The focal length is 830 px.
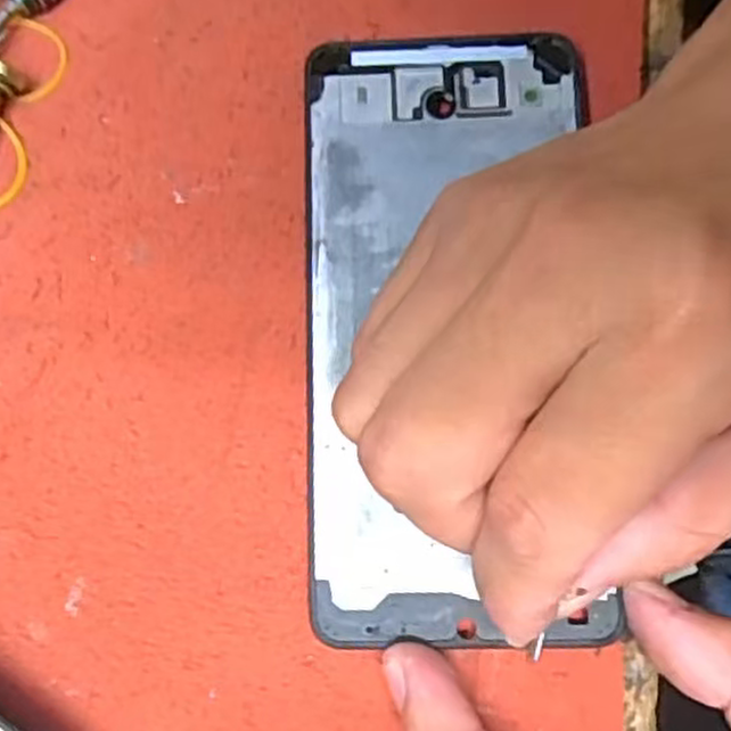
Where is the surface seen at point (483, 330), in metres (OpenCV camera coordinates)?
(0.021, -0.006, 0.150)

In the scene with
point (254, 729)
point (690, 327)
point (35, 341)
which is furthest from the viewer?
point (35, 341)

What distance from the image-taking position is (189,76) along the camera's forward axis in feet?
0.77

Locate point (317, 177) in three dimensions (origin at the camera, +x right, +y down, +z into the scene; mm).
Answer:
(-13, -49, 220)

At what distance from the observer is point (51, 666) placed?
0.19 m

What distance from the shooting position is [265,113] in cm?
23.2

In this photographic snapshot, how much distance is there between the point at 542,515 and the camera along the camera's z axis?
14.5 cm

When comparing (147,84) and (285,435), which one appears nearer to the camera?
(285,435)

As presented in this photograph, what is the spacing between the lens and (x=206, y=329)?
0.704 ft

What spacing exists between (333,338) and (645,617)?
9.7 cm

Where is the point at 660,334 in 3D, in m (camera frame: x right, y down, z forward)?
(0.047, -0.005, 0.135)

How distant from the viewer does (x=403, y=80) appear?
22.9 centimetres

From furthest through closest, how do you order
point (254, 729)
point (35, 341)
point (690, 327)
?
point (35, 341)
point (254, 729)
point (690, 327)

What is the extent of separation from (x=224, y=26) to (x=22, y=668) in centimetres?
17.9

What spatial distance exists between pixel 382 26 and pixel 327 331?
92 millimetres

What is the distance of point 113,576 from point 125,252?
8.5cm

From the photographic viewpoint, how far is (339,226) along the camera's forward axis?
0.22 m

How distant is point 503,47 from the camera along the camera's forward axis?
23.0cm

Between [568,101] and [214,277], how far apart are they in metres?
0.10

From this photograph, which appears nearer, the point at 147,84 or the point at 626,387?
the point at 626,387

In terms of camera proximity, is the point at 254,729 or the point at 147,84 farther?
the point at 147,84

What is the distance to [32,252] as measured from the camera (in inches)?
8.65
